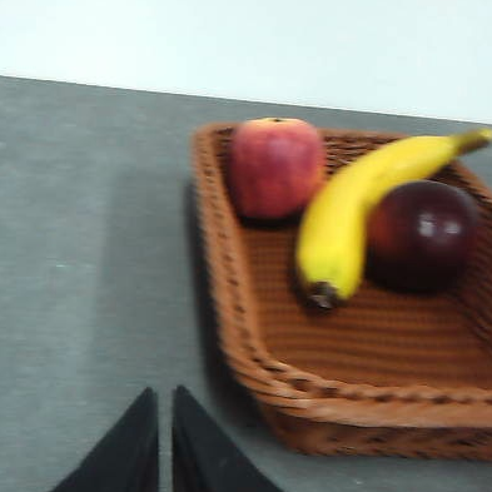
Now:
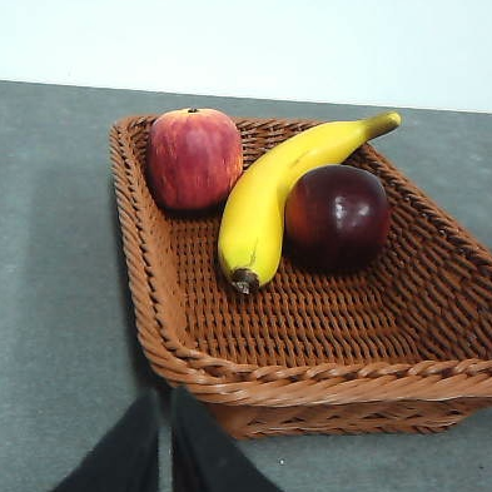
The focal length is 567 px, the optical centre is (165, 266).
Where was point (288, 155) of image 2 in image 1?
[372, 169]
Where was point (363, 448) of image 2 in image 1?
[445, 477]
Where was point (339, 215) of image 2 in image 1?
[426, 233]
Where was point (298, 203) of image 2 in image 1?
[382, 218]
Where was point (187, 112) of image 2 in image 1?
[269, 121]
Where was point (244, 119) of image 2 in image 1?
[324, 130]
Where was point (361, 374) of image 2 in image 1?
[452, 399]
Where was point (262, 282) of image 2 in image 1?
[342, 296]
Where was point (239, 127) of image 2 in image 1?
[321, 137]
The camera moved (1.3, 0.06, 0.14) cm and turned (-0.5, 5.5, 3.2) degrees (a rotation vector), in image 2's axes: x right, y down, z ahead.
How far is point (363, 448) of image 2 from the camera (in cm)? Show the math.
In image 1: (445, 477)
Lens distortion: small
With the camera's turn undone = (445, 477) rotated by (0.5, -5.5, -3.2) degrees = (390, 449)
Shift in x = 390 - 363 = 27 px
Pixels from centre = 390 - 165 = 225 px
Depth = (focal length * move right - pixels from centre * move ahead) / shift = (567 * 1.3 - 225 * 0.14) / 27 = (737.1 - 31.5) / 27 = 705.6 / 27 = 26.1 cm
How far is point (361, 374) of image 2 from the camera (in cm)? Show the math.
In image 1: (452, 399)
Lens distortion: small
With the camera's turn undone = (452, 399) rotated by (0.5, -5.5, -3.2) degrees = (393, 374)
Shift in x = 393 - 361 = 32 px
Pixels from centre = 393 - 165 = 228 px
Depth = (focal length * move right - pixels from centre * move ahead) / shift = (567 * 1.3 - 228 * 0.14) / 32 = (737.1 - 31.92) / 32 = 705.18 / 32 = 22.0 cm
